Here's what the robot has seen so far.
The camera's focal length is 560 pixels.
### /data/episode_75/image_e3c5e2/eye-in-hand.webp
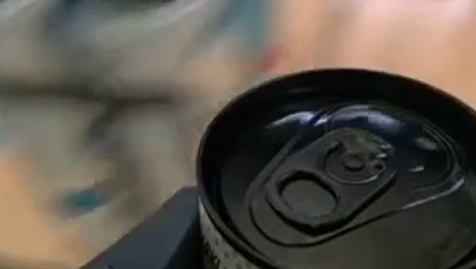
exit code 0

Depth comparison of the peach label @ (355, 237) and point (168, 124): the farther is point (168, 124).
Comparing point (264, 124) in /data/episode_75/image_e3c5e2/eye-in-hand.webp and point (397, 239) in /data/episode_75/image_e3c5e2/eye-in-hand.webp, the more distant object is point (264, 124) in /data/episode_75/image_e3c5e2/eye-in-hand.webp.
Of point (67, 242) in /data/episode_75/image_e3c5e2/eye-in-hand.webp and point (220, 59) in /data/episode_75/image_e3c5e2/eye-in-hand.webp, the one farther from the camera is point (67, 242) in /data/episode_75/image_e3c5e2/eye-in-hand.webp.
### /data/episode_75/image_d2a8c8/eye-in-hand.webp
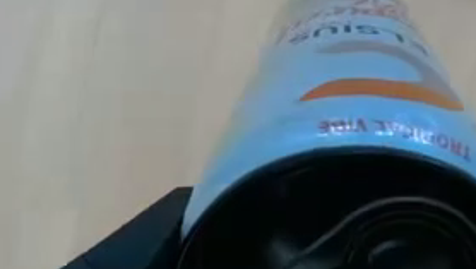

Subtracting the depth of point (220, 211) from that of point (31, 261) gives 229 millimeters.
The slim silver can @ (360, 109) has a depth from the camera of 76 millimeters.
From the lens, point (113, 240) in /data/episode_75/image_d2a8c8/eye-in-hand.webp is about 82 millimeters away.
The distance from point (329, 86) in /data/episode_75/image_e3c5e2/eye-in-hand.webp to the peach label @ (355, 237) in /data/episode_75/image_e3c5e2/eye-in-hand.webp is 33 millimeters.
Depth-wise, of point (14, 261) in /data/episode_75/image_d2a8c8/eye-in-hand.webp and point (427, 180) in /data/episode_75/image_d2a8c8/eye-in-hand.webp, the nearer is point (427, 180) in /data/episode_75/image_d2a8c8/eye-in-hand.webp.
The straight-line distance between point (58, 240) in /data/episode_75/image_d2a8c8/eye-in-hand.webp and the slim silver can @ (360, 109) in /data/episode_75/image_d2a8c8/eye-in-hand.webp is 260 millimeters.
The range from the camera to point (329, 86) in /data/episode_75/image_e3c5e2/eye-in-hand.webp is 104 millimeters.
